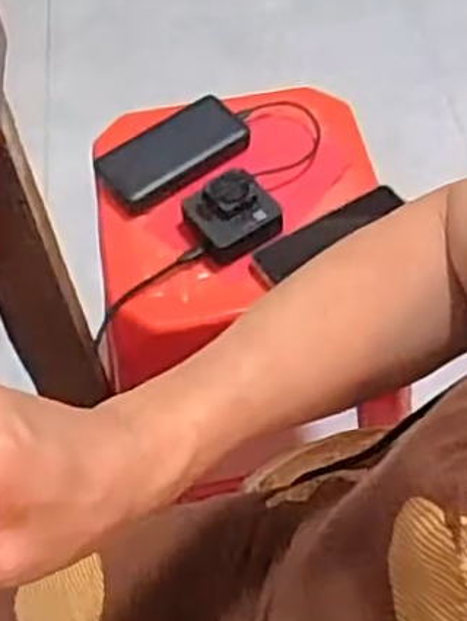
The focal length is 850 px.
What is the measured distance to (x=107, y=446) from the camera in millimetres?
353

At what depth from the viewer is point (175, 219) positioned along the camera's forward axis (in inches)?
33.55

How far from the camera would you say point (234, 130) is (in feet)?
2.939

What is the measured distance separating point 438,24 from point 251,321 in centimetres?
180.9

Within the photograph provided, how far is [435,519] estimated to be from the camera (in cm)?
31.9

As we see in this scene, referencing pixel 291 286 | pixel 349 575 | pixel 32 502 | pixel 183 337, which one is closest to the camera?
pixel 32 502

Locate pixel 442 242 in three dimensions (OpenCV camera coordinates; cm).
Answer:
(10.4, -3.4, 42.1)

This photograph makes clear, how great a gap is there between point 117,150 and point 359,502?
1.893 feet

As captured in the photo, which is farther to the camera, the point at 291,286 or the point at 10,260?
the point at 10,260

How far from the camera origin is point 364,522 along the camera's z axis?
0.382 m

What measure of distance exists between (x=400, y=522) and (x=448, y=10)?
1913 millimetres

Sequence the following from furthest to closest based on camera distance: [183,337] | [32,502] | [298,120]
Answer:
[298,120] > [183,337] > [32,502]

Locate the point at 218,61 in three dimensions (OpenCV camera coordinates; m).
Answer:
(-0.035, -0.574, 1.904)

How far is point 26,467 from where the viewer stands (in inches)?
12.41

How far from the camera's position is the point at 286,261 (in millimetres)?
823

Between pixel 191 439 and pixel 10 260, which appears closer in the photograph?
pixel 191 439

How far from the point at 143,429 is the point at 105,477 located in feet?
0.109

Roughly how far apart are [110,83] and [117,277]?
1.036 meters

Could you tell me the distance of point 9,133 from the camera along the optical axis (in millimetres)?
709

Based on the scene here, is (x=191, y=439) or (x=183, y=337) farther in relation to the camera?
(x=183, y=337)

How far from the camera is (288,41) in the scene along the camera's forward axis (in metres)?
1.950

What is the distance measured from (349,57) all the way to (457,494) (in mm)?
1827

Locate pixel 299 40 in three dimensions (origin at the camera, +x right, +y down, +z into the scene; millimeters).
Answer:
(158, -643, 1959)
